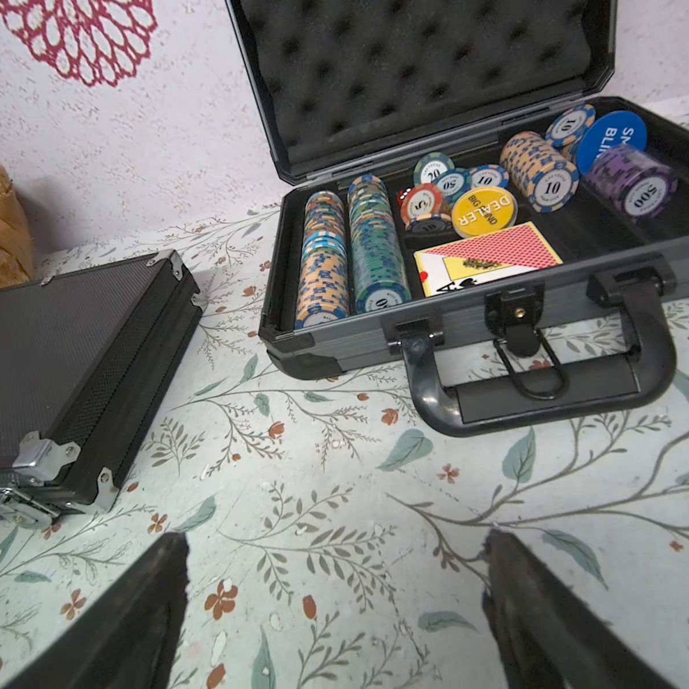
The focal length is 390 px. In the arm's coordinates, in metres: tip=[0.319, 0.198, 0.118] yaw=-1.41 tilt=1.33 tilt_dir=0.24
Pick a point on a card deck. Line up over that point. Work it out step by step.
Card deck: at (486, 256)
Going straight down, the gripper lands at: (416, 662)
Error right in the picture ≈ 0.088 m
Error up in the picture ≈ 0.210 m
Picture right, in the arm's axes = (cos(yaw), sin(yaw)) = (cos(-1.41), sin(-1.41)) = (0.160, -0.987)
Picture up, in the arm's axes = (-sin(yaw), cos(yaw)) = (0.987, 0.160)
Move = error right × picture right + error up × picture up = 0.088 × (0.160, -0.987) + 0.210 × (0.987, 0.160) = (0.221, -0.053) m
New position = tip + move = (0.319, 0.198) + (0.221, -0.053) = (0.540, 0.145) m
Length of the move = √(0.221² + (-0.053)²) = 0.227 m
Lined up before moving (within 0.02 m)? 0.227 ≥ 0.02, so no
